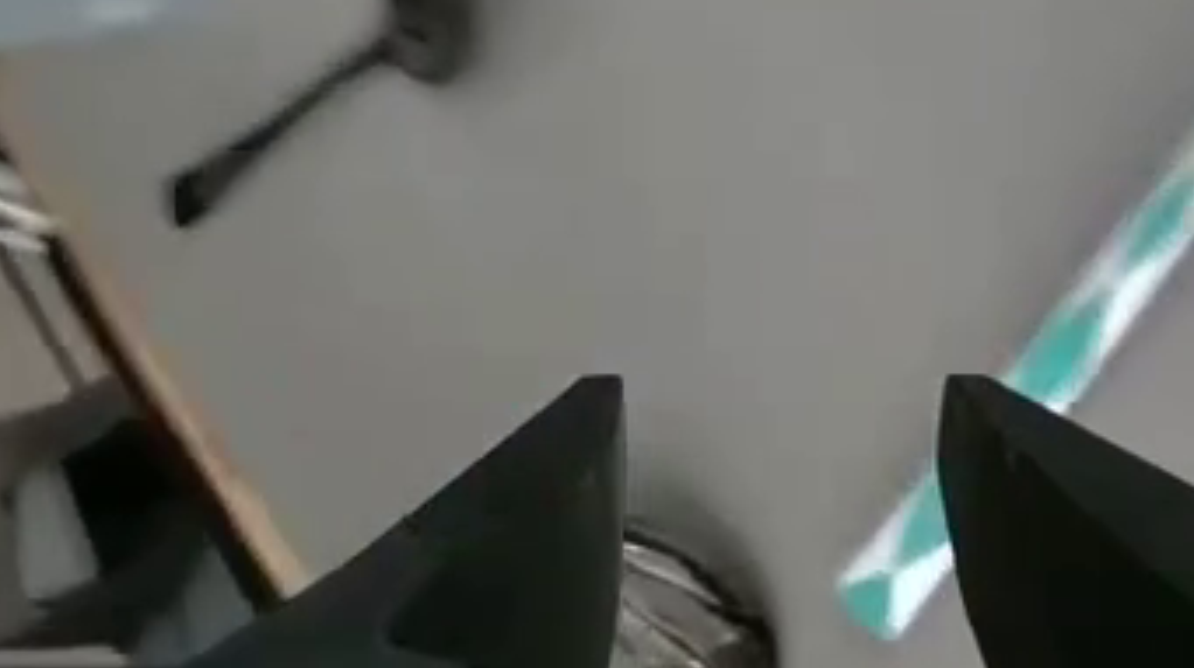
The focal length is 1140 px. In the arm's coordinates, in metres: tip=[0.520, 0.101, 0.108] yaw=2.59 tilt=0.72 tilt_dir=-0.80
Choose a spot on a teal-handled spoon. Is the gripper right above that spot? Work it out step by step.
Teal-handled spoon: at (1171, 246)
Going straight down, the gripper lands at: (1144, 275)
Error right in the image ≈ 0.003 m
Error up in the image ≈ 0.005 m
Image right, in the arm's axes = (cos(yaw), sin(yaw)) = (cos(2.59), sin(2.59)) = (-0.852, 0.524)
Image up, in the arm's axes = (-sin(yaw), cos(yaw)) = (-0.524, -0.852)
Move = error right × image right + error up × image up = 0.003 × (-0.852, 0.524) + 0.005 × (-0.524, -0.852) = (-0.005, -0.003) m
Target = tip + move = (0.520, 0.101) + (-0.005, -0.003) = (0.515, 0.098) m
Length of the move = √((-0.005)² + (-0.003)²) = 0.006 m
Lined up (within 0.02 m)? 0.006 < 0.02, so yes
